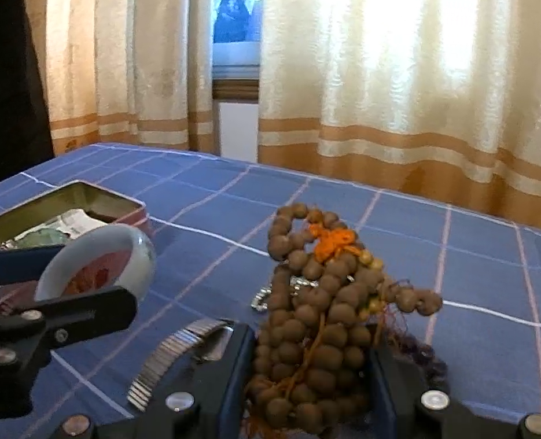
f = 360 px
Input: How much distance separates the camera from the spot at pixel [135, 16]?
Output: approx. 784 mm
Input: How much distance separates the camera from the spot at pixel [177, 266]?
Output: approx. 291 mm
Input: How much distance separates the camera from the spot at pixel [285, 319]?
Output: approx. 108 mm
